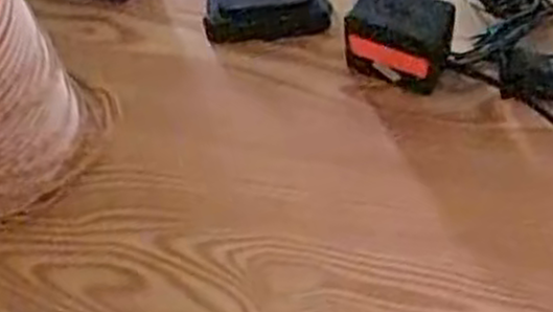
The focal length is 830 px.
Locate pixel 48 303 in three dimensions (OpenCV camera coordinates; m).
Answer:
(-0.167, 0.108, 0.605)

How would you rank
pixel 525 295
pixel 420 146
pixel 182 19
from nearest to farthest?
pixel 525 295
pixel 420 146
pixel 182 19

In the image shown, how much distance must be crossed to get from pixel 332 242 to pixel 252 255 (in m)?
0.062

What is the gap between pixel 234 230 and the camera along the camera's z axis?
632 millimetres

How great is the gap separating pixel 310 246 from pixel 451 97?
17.6 centimetres

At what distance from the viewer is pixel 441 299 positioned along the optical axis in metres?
0.596

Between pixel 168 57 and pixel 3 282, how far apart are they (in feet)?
0.759

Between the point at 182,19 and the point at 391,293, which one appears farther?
the point at 182,19

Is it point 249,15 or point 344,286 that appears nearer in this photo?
point 344,286

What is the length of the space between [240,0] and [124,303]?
27.7 centimetres

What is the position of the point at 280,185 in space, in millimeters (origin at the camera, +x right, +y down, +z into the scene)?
(3, 24, 650)

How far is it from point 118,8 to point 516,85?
0.349 m

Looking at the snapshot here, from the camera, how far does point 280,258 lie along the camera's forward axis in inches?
24.34

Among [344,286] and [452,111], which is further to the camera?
[452,111]

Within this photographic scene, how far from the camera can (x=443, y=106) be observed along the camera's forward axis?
2.226 feet

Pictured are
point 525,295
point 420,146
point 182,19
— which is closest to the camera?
point 525,295

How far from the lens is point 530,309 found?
58.8 cm

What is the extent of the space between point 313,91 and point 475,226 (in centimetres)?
17.4

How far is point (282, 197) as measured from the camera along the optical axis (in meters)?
0.645

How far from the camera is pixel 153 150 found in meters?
0.671

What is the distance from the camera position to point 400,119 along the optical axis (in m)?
0.674

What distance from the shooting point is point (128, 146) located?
67.2cm

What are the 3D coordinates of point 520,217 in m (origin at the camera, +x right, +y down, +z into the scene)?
(0.186, 0.047, 0.625)
